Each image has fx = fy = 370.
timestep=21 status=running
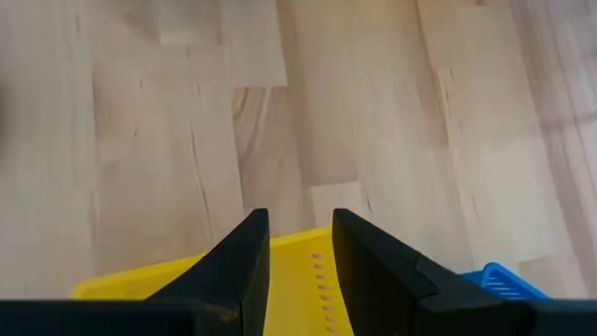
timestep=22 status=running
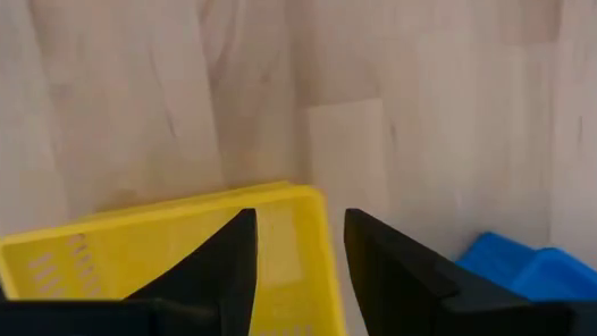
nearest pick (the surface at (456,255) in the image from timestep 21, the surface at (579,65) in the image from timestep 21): surface at (456,255) in the image from timestep 21
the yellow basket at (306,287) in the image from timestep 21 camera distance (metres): 0.257
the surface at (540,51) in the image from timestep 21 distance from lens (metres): 0.384
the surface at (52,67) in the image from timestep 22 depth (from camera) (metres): 0.190
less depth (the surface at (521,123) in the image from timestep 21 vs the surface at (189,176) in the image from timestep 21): surface at (189,176) in the image from timestep 21
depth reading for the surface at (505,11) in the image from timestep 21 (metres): 0.377
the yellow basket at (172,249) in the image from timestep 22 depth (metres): 0.215
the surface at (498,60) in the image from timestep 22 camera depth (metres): 0.198
